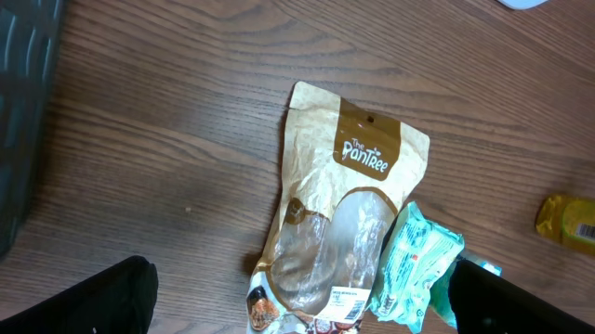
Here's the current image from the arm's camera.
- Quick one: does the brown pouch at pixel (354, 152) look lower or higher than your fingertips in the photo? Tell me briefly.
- The brown pouch at pixel (354, 152) is higher in the photo.
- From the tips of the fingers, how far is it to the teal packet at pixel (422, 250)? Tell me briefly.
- 240 mm, roughly.
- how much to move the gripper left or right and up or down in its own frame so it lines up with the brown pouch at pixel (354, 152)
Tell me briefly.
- Move 49 mm right and 32 mm down.
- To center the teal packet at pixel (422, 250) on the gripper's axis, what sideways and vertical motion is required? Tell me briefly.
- It's 122 mm right and 132 mm down.
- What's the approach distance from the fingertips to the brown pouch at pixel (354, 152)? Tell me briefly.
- Roughly 171 mm.
